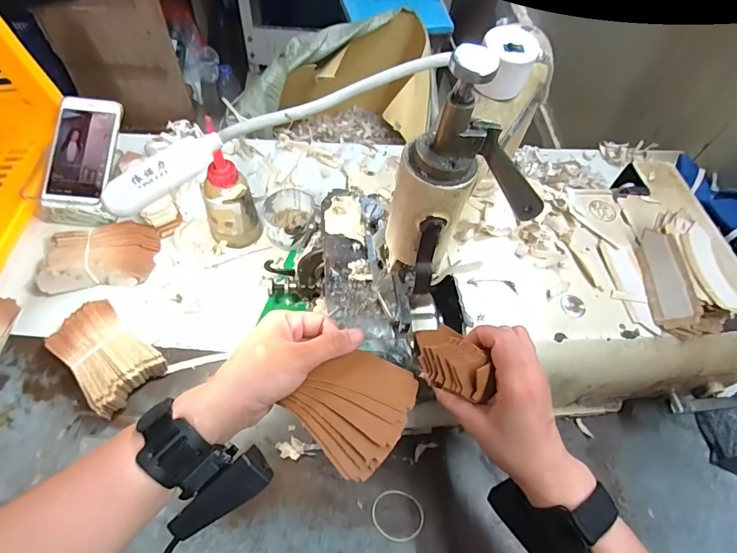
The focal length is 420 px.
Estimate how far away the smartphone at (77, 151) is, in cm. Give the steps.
Edges: (94, 99), (71, 203)
Actual size across the view: about 14.3 cm
Size in the image = sqrt((94 - 71)^2 + (203 - 99)^2) = 107 px
Distance = focal length * actual size / size in the image = 420 * 14.3 / 107 = 56.1 cm
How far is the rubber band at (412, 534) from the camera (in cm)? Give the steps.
Edges: (371, 516), (424, 516)
Actual size across the view: about 5.4 cm
Size in the image = 424 - 371 = 53 px
Distance = focal length * actual size / size in the image = 420 * 5.4 / 53 = 42.8 cm
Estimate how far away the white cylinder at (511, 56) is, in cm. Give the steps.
Edges: (508, 25), (508, 101)
Actual size across the view: about 5.5 cm
Size in the image = 101 - 25 = 76 px
Distance = focal length * actual size / size in the image = 420 * 5.5 / 76 = 30.4 cm
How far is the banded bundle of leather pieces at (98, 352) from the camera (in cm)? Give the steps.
Edges: (73, 311), (137, 388)
Actual size across the view: about 10.9 cm
Size in the image = sqrt((137 - 73)^2 + (388 - 311)^2) = 100 px
Distance = focal length * actual size / size in the image = 420 * 10.9 / 100 = 45.8 cm
